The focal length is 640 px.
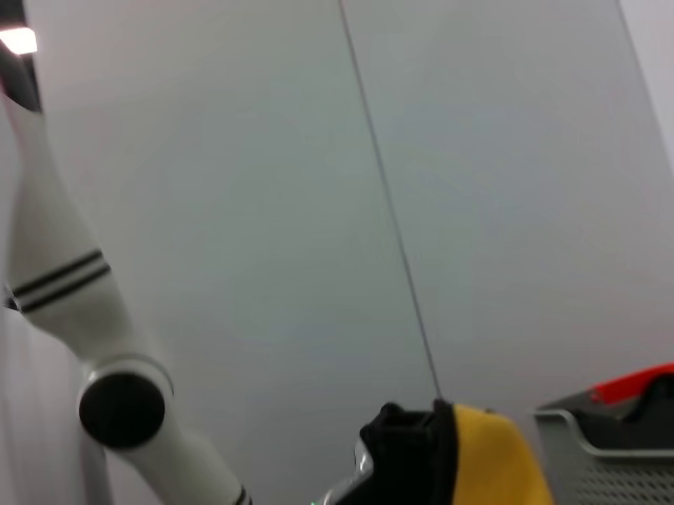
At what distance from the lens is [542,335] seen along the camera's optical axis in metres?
0.807

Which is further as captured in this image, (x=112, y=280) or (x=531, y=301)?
(x=531, y=301)

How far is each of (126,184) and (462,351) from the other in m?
0.452

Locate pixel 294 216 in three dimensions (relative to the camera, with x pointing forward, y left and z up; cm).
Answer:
(78.7, 6.1, 4.7)

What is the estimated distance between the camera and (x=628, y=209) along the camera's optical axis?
86.3 cm

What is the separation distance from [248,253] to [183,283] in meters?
0.083

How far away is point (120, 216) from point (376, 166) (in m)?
0.318

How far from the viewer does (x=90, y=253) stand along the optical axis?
18.22 inches

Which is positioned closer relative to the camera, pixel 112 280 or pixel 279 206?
pixel 112 280

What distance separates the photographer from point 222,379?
729 mm

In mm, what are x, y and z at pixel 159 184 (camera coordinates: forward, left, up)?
(765, 221, 83)

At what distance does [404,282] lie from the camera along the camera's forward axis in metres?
0.792

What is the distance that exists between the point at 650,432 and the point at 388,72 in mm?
540

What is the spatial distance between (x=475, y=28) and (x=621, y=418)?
53.8 cm

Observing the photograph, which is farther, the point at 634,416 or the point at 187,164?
the point at 187,164

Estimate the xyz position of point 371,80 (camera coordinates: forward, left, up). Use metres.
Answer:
(0.843, -0.036, 0.230)

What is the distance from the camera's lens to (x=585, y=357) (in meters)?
0.810

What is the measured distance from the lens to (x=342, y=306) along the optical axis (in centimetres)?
77.2

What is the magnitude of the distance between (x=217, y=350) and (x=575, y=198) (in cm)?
50.5

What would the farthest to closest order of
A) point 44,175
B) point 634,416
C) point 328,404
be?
point 328,404
point 634,416
point 44,175

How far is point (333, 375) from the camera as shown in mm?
752

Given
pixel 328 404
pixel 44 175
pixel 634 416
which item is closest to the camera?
pixel 44 175

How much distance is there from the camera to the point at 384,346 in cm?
77.0
